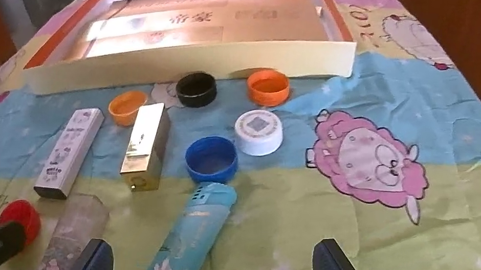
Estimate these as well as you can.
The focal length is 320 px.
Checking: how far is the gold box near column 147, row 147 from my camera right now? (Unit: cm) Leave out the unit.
18.7
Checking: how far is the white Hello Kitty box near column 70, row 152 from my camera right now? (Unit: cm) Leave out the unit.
20.6
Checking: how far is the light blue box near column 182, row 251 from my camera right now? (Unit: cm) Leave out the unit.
14.7
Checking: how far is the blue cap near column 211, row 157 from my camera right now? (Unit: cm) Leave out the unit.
19.0
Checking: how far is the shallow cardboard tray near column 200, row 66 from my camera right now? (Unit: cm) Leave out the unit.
24.4
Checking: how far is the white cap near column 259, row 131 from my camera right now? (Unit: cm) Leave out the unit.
19.1
